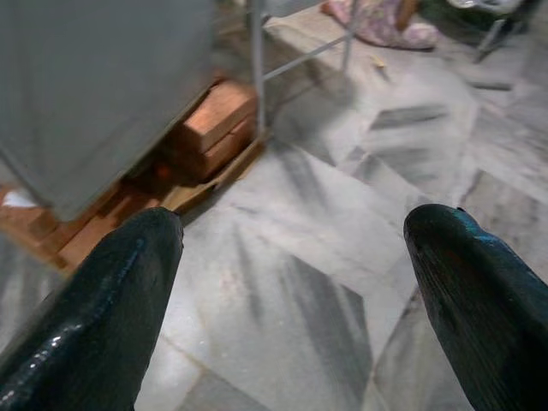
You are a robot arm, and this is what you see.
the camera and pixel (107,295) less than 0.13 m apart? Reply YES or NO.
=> YES.
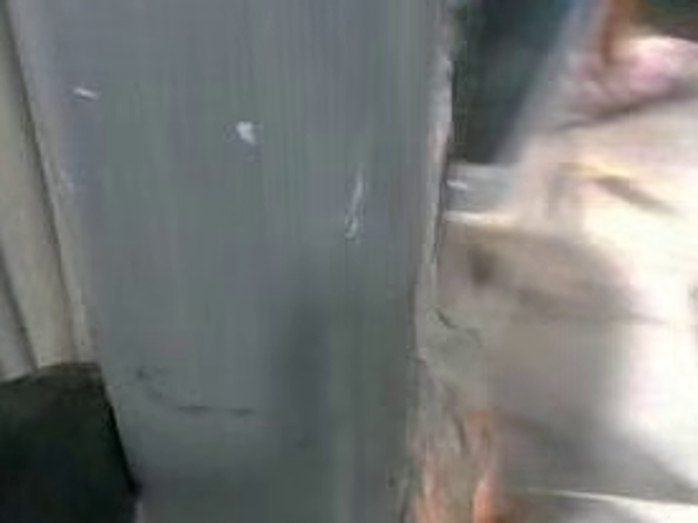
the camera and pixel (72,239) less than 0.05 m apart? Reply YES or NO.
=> NO.
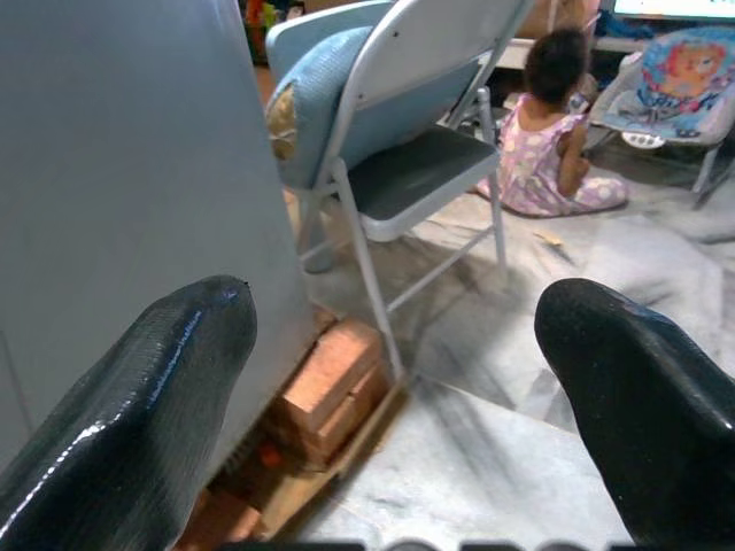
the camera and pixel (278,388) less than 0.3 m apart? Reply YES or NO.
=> NO.
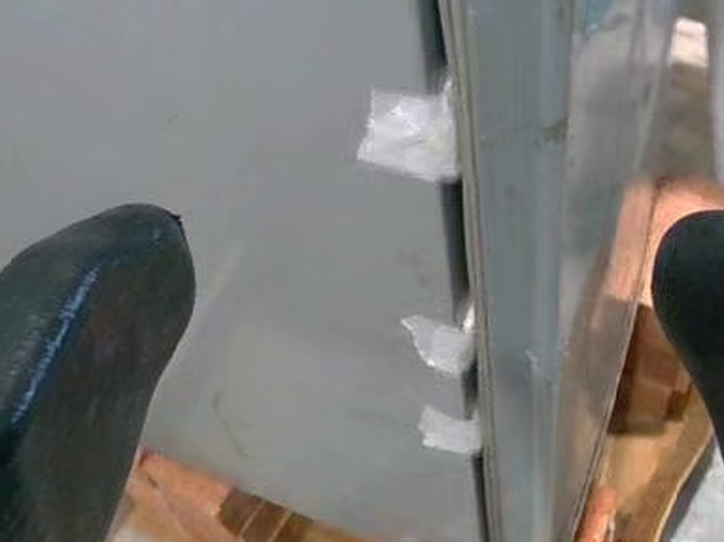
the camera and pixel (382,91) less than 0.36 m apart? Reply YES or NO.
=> YES.
